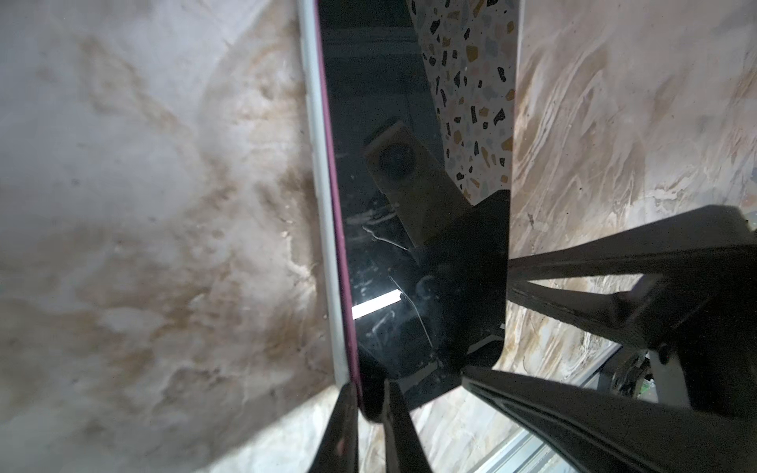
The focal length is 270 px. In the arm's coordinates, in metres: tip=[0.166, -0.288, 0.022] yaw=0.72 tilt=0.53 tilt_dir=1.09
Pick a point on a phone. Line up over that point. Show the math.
Phone: pixel (411, 312)
Spot straight below the gripper: (365, 394)
Gap right in the image ≈ 0.020 m
Gap up in the image ≈ 0.025 m
Image right, in the arm's axes = (cos(yaw), sin(yaw)) = (cos(0.72), sin(0.72)) = (0.752, 0.659)
Image up, in the arm's axes = (-sin(yaw), cos(yaw)) = (-0.659, 0.752)
Move = gap right * image right + gap up * image up = 0.020 * (0.752, 0.659) + 0.025 * (-0.659, 0.752) = (-0.001, 0.032) m
Target = tip + move = (0.166, -0.288) + (-0.001, 0.032) = (0.165, -0.256) m
Distance to move = sqrt((-0.001)^2 + 0.032^2) = 0.032 m
Lined up to begin with (within 0.02 m)? 0.032 >= 0.02, so no
